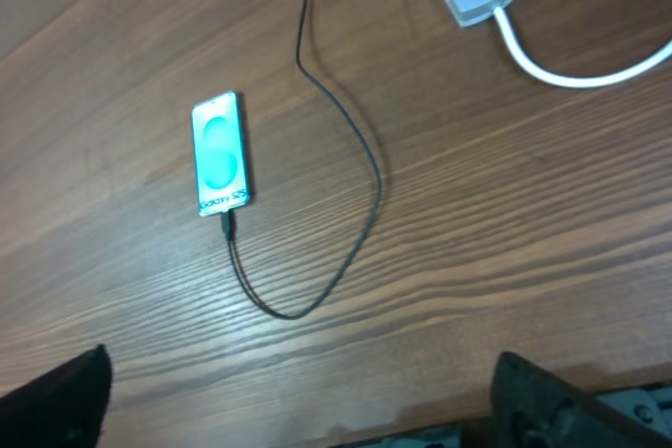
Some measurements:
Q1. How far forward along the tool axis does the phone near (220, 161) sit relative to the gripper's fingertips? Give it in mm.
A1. Looks like 396 mm.

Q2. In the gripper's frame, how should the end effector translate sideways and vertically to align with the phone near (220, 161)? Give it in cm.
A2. Move 9.8 cm left and 6.2 cm down.

